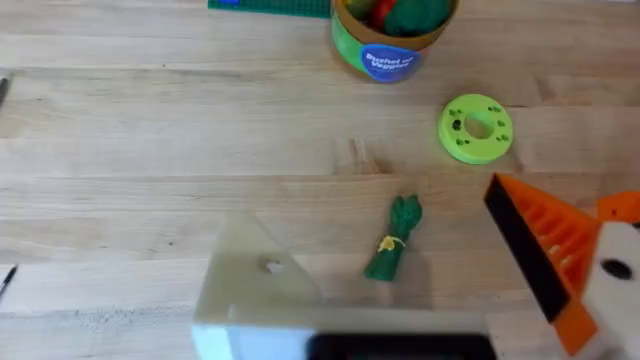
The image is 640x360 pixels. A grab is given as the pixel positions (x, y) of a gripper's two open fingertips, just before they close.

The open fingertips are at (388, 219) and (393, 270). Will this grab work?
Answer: No

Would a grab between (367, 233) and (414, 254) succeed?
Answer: Yes

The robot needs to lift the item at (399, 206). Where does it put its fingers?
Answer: [[374, 231], [411, 248]]

